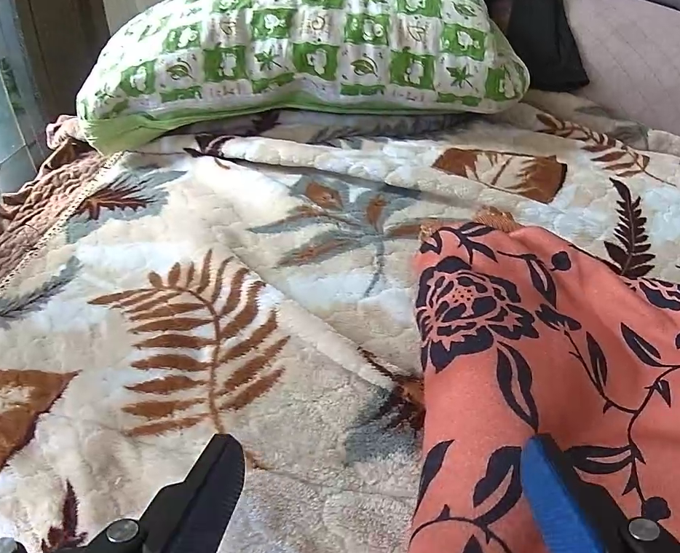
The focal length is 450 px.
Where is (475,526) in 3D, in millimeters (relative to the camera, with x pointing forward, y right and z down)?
(121, 42, 79)

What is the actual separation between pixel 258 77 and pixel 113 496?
0.389 meters

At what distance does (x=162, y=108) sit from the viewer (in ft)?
1.390

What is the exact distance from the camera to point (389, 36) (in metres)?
0.391

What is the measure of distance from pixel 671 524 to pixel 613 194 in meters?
0.330

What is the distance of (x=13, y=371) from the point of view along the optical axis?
247mm

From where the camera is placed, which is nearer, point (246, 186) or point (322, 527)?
point (322, 527)

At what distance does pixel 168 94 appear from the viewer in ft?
1.353

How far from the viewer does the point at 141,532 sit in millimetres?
67

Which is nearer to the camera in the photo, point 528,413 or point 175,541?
point 175,541

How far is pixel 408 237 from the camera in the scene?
324 mm

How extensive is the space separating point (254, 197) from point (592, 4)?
518 millimetres

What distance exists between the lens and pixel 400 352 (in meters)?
0.246

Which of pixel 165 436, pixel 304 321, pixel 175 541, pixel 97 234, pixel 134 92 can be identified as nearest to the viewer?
pixel 175 541

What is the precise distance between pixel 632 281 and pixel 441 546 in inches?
7.82

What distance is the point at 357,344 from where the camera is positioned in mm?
234

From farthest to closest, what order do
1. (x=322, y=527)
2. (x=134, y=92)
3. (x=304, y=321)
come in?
(x=134, y=92)
(x=304, y=321)
(x=322, y=527)

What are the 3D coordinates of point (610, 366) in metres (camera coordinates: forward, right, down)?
(0.176, 0.125, 0.040)

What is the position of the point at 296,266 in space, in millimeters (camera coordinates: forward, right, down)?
(307, -30, -7)

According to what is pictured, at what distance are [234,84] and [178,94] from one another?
59 millimetres

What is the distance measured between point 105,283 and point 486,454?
0.300 metres

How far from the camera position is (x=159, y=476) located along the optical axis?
18.7 centimetres

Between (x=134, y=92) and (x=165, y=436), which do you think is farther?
(x=134, y=92)
